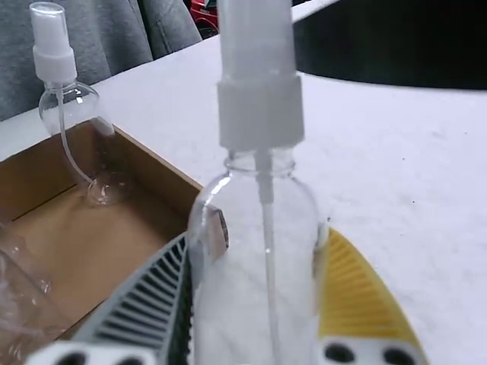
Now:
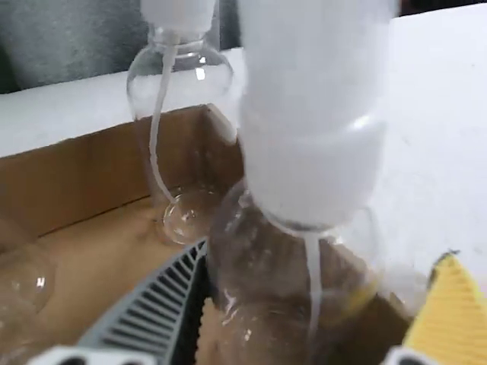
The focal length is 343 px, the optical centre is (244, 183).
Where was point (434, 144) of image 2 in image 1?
hidden
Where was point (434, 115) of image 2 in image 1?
hidden
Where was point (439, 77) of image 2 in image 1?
hidden
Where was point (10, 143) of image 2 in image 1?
out of view
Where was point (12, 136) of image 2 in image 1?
out of view
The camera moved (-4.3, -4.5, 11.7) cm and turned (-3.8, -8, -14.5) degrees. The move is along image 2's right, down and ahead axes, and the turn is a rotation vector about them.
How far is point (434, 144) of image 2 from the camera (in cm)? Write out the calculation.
Match in image 1: hidden, so can't triangulate
Depth ~ 25.3 cm
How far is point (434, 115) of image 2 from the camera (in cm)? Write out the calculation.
Match in image 1: hidden, so can't triangulate
Depth ~ 28.0 cm
